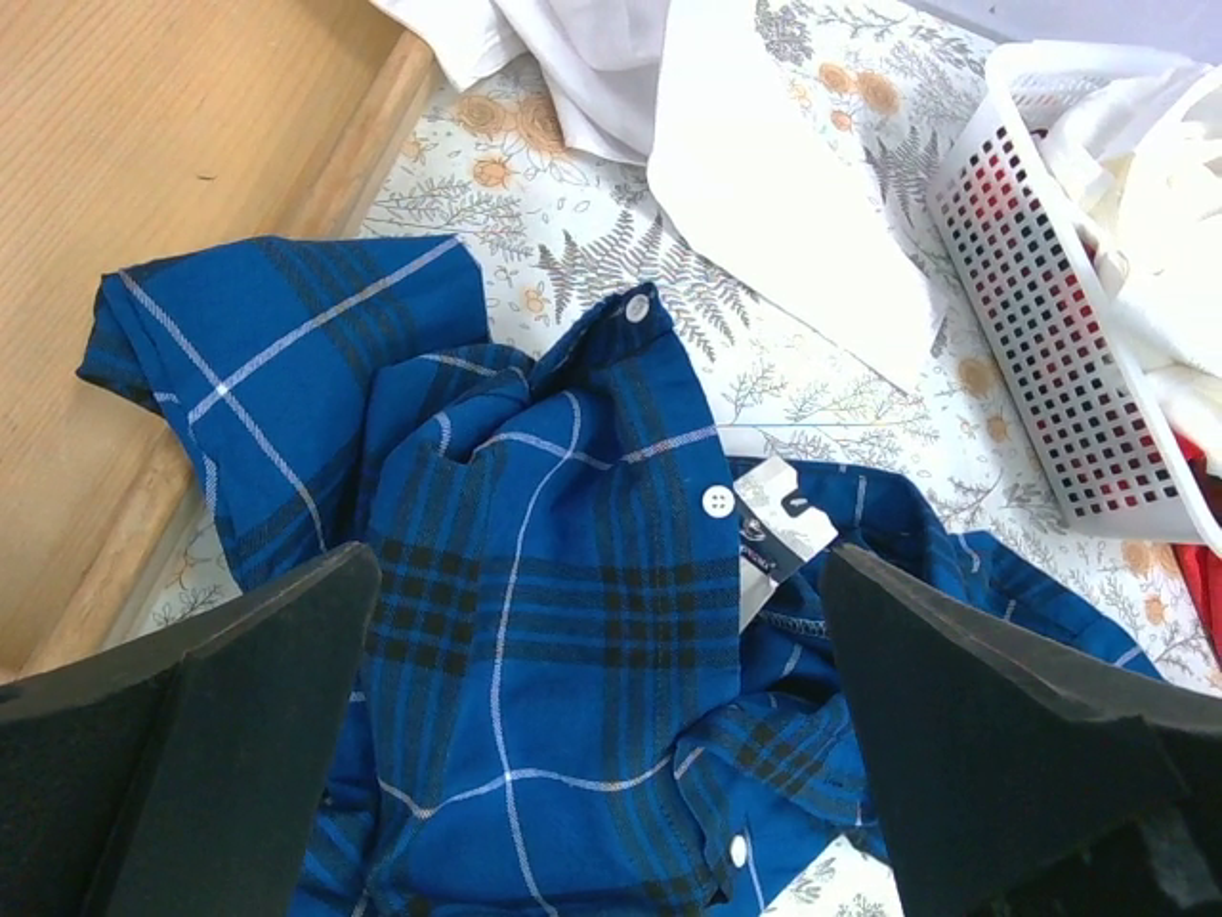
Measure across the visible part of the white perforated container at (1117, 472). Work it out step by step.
Physical size ≈ 32.2 cm
Edge pixels: (1047, 43), (1089, 532)
Apparent size = √((1089 − 1047)² + (532 − 43)²) = 491 px
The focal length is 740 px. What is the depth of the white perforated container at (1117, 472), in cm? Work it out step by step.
Distance = focal length × physical size ÷ apparent size = 740 × 32.2 ÷ 491 = 48.5 cm
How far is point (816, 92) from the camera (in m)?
0.550
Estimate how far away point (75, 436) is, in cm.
30.1
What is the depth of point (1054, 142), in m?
0.461
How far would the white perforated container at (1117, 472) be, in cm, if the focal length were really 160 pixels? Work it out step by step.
Distance = focal length × physical size ÷ apparent size = 160 × 32.2 ÷ 491 = 10.5 cm
